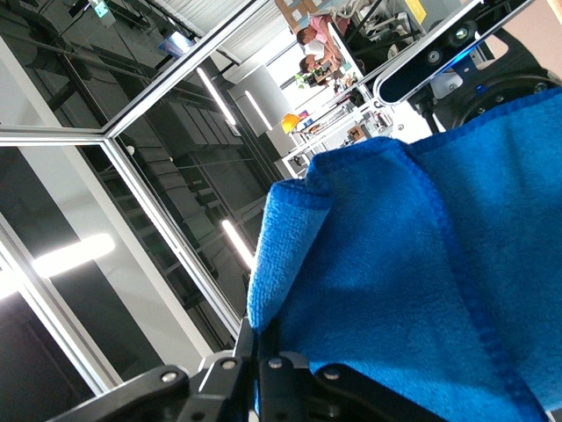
1. Tell me the distance from the viewpoint to the towel at pixel [421, 265].
about 5.9 inches
2. Taking depth into account, what's the distance between the spot at pixel [379, 334] and the towel at pixel [421, 265]?
about 1.4 inches
3. Is the separation between the spot at pixel [379, 334] and the camera under 13 inches? Write 1 for yes and 0 for no.
1
4. how far away is the spot at pixel [464, 153] from the camera in this shot
about 6.6 inches
5. Guess how far the spot at pixel [321, 339] is from the lens.
about 5.8 inches
6. Compute the norm of the vector from the spot at pixel [321, 339] to the spot at pixel [464, 153].
about 4.5 inches
